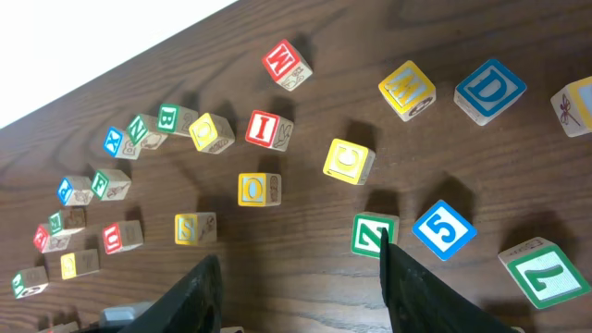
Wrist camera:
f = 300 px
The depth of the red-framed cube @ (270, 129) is 0.270 m.
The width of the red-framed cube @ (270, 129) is 0.040 m.
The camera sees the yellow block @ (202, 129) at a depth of 0.303 m.
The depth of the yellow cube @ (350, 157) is 0.235 m.
